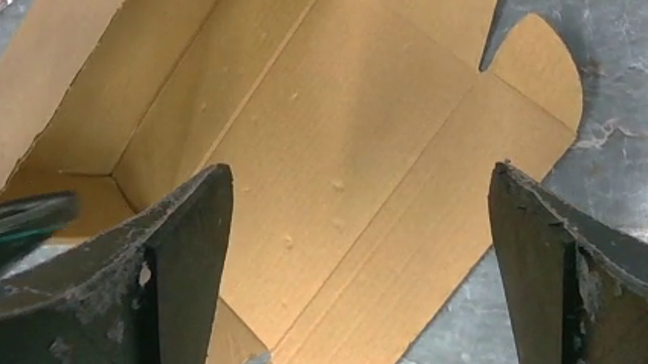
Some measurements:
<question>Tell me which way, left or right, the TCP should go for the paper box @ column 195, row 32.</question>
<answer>I'd say left.</answer>
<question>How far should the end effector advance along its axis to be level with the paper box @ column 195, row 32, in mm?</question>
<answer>That'd be 158 millimeters.</answer>
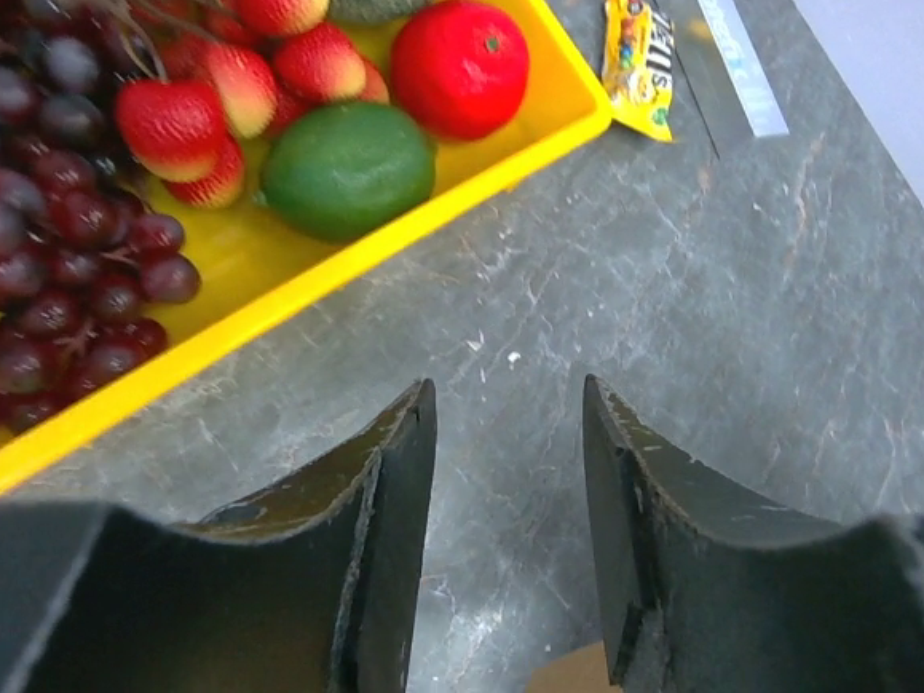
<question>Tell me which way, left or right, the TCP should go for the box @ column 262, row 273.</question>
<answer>I'd say left.</answer>
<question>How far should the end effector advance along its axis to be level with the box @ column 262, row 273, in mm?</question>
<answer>That'd be 129 millimeters.</answer>
